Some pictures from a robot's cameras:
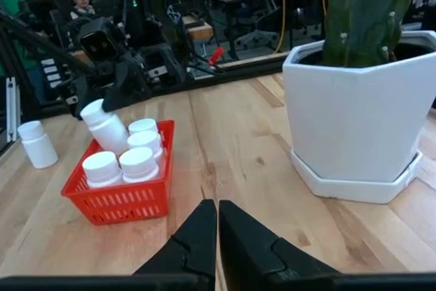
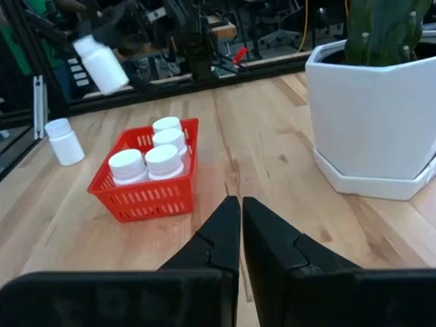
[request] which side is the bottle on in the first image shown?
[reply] Left.
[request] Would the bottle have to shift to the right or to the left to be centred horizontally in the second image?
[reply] Right.
